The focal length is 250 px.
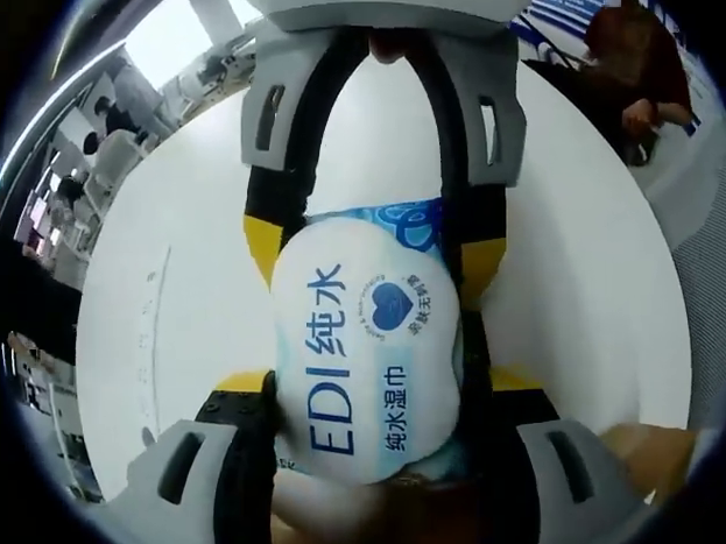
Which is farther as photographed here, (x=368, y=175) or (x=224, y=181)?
(x=224, y=181)

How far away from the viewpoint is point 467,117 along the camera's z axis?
0.07 metres

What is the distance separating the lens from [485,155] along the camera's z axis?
72 millimetres

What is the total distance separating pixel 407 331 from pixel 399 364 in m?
0.01

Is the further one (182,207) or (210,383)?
(182,207)

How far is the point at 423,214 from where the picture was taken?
104mm

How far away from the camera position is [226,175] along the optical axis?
259 millimetres

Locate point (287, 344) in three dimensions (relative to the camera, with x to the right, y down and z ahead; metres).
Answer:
(-0.029, 0.028, 0.090)

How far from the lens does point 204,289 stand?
0.20 metres

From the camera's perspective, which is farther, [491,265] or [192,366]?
[192,366]

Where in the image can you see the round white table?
(164, 287)

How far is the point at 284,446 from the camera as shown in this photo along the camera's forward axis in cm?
7.9

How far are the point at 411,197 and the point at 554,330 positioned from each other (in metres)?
0.14

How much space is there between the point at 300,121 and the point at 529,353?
171 millimetres

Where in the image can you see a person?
(642,54)

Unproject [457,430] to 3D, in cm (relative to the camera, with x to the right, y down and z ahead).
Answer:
(3.4, 5.9, 7.2)

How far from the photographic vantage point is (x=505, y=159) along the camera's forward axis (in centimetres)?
7.1

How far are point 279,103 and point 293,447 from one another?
0.14 metres

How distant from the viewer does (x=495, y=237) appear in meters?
0.09
